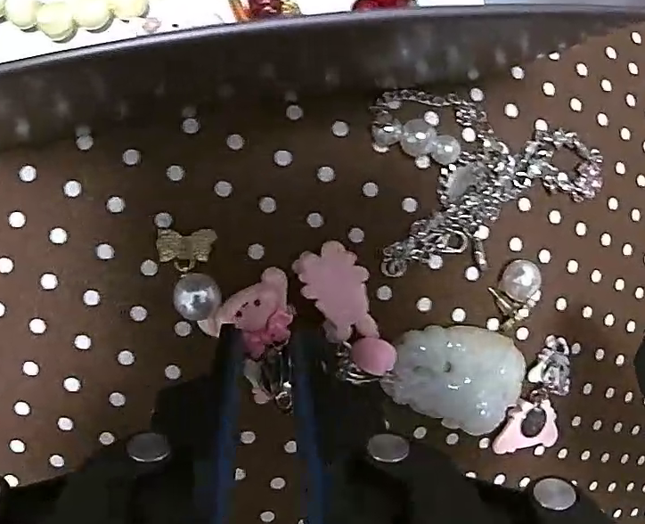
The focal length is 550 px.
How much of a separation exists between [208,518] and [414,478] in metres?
0.030

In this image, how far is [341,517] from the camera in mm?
73

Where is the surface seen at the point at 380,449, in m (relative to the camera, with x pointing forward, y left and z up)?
(0.083, -0.010, -0.030)

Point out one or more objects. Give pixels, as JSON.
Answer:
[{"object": "pale jade pendant", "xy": [461, 371]}, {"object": "metal tin", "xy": [230, 61]}, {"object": "small pink animal charm", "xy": [261, 315]}, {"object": "butterfly pearl earring", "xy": [196, 292]}]

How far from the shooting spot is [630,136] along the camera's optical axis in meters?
0.228

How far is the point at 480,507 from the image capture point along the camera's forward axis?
0.227 feet

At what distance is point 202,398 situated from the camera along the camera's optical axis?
0.098 meters

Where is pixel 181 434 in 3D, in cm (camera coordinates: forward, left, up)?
(8.8, 2.3, -3.0)

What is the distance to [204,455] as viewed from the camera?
0.083 metres

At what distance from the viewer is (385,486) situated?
77 mm

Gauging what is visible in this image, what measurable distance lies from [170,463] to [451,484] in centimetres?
4.3

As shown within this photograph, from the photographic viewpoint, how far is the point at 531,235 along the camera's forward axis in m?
0.216

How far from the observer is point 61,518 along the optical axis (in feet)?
0.202
